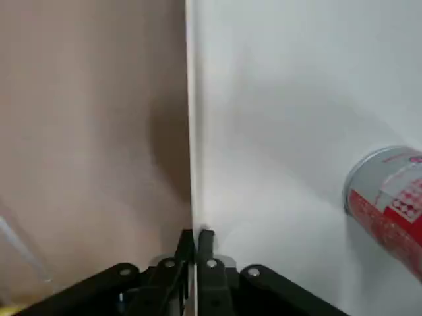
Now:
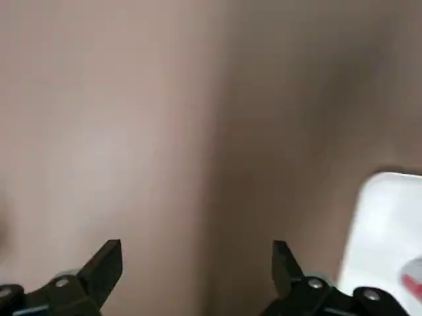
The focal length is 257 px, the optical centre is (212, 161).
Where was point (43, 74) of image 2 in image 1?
out of view
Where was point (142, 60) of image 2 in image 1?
out of view
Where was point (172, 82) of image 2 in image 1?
out of view
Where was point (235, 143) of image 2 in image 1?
out of view
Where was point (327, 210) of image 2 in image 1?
out of view
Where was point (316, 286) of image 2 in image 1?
on the gripper
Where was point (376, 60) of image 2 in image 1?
out of view
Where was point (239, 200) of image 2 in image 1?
out of view
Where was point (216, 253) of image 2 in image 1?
out of view
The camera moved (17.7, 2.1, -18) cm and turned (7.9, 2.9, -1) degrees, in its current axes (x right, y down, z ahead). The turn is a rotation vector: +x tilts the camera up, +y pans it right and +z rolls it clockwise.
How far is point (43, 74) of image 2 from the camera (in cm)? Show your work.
Match in image 1: out of view, so can't triangulate
Depth by eye ≈ 31.4 cm
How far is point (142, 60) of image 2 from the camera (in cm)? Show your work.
Match in image 1: out of view, so can't triangulate
Depth by eye ≈ 31.2 cm
